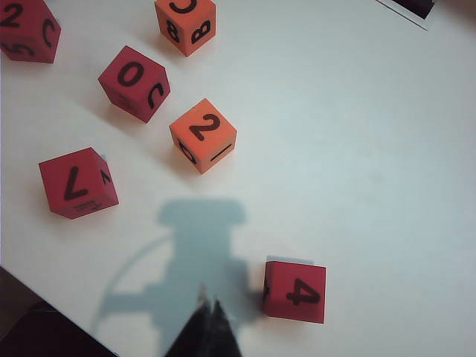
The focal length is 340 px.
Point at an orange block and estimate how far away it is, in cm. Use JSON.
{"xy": [202, 133], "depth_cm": 35.0}
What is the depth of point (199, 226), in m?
0.373
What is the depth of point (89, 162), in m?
0.331
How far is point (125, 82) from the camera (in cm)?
35.8
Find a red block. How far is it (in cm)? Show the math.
Pixel: (78, 185)
Endpoints: (68, 153), (87, 214)
Apparent span = √((87 − 68)² + (214 − 153)²) = 64 px
Physical span ≈ 6.6 cm
Depth = focal length × physical span ÷ apparent span = 340 × 6.6 ÷ 64 = 35.1 cm
